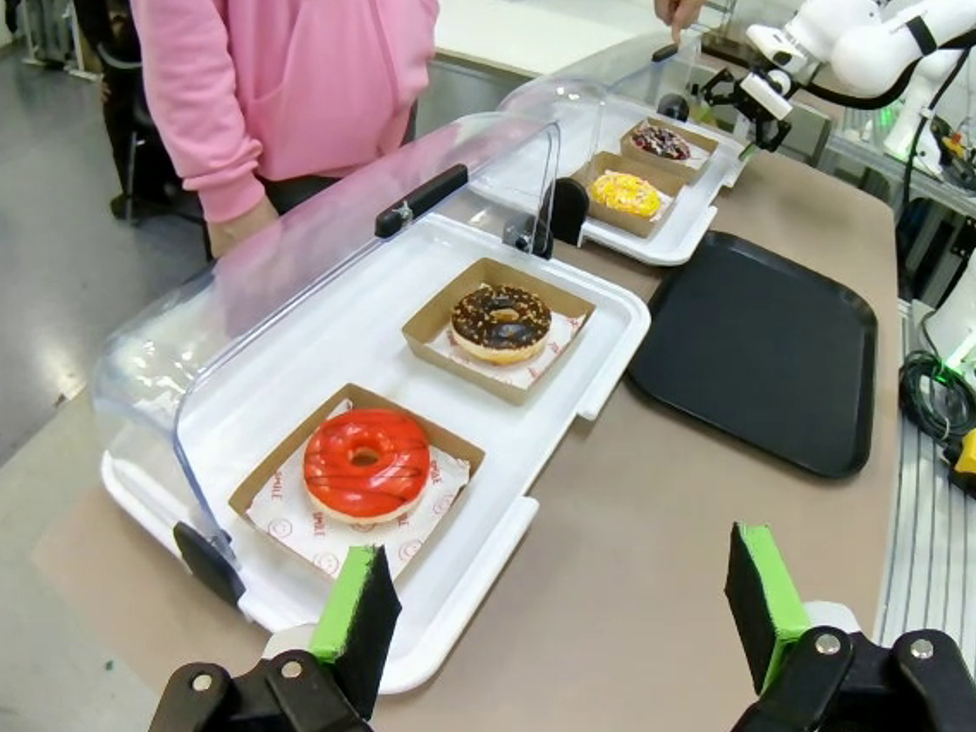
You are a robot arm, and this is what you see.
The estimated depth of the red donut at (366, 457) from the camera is 43.1 centimeters.
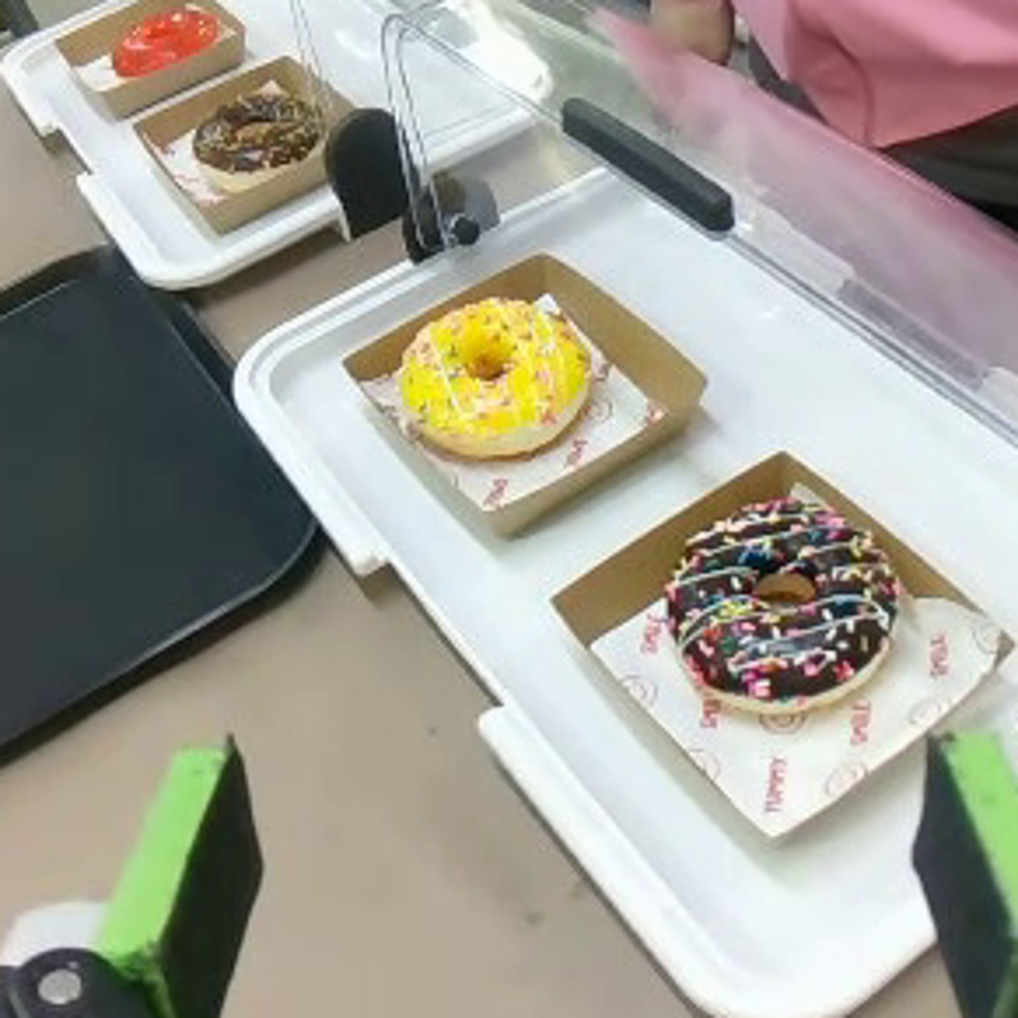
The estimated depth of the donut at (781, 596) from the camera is 48.5 centimeters.
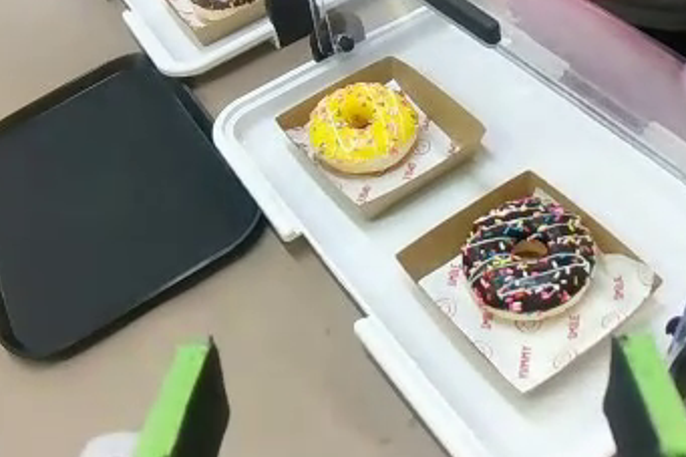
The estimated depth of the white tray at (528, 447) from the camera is 40.9 centimeters.
